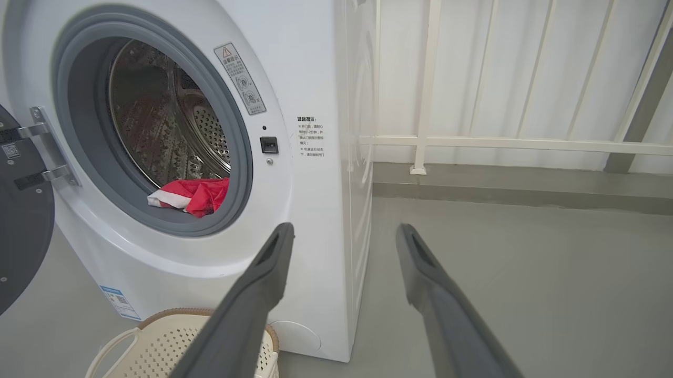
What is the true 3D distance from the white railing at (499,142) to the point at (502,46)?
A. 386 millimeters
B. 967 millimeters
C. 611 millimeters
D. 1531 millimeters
A.
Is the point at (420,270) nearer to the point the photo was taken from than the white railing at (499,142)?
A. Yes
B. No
A.
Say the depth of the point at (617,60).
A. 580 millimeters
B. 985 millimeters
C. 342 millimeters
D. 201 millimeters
B.
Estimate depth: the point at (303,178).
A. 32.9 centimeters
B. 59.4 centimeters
A.
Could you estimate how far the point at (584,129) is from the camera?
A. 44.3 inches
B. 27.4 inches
A.
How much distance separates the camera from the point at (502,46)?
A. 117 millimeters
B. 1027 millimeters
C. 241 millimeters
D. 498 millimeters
B.
